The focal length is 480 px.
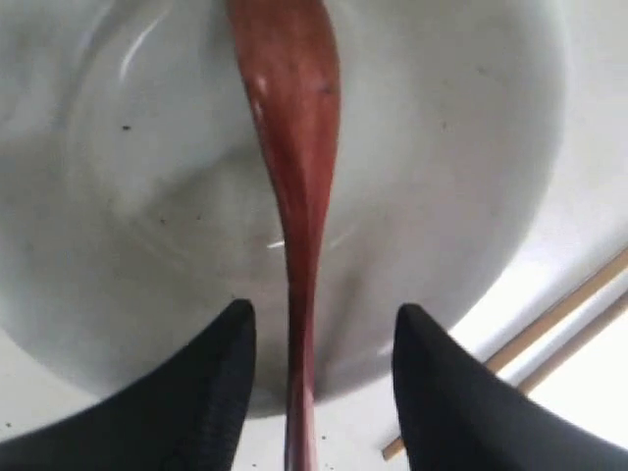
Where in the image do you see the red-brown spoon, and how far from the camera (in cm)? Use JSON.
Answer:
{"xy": [295, 147], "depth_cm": 11.6}

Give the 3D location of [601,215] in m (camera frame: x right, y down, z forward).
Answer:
(0.129, -0.001, 0.217)

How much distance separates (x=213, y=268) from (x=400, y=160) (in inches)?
2.84

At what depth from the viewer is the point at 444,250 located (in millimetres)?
153

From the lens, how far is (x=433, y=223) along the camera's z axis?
157 mm

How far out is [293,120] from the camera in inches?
4.47

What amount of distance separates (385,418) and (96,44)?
0.649 ft

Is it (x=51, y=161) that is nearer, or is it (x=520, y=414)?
(x=520, y=414)

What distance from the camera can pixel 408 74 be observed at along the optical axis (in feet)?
0.488

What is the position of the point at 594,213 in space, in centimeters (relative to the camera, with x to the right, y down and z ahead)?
(12.4, -0.1, 21.5)

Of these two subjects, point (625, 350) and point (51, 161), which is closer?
point (51, 161)

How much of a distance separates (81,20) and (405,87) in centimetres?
9.2

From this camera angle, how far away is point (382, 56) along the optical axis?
14.6cm

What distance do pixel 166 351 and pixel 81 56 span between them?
81 millimetres

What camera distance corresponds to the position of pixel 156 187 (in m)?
0.145

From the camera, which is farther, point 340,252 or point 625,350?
point 625,350

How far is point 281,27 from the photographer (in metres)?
0.111

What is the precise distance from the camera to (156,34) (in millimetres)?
127
